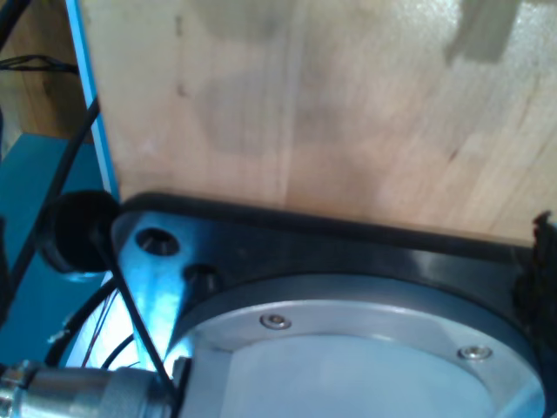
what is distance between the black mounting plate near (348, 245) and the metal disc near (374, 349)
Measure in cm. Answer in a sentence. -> The segment joining the black mounting plate near (348, 245) and the metal disc near (374, 349) has a length of 3.1 cm.
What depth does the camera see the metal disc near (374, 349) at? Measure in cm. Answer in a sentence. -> In this image, the depth of the metal disc near (374, 349) is roughly 13.7 cm.
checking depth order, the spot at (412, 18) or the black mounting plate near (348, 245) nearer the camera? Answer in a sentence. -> Weighing the spot at (412, 18) against the black mounting plate near (348, 245) for camera distance, the nearer is the spot at (412, 18).
